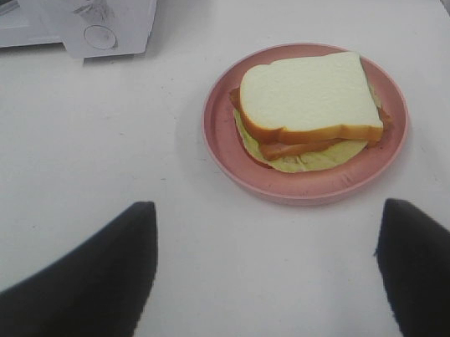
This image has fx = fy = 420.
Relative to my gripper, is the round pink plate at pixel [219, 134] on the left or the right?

Left

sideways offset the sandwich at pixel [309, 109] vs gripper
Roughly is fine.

Right 4 cm

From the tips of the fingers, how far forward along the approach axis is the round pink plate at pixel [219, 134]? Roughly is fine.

30 cm

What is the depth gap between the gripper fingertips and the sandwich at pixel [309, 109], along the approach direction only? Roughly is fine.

27 cm

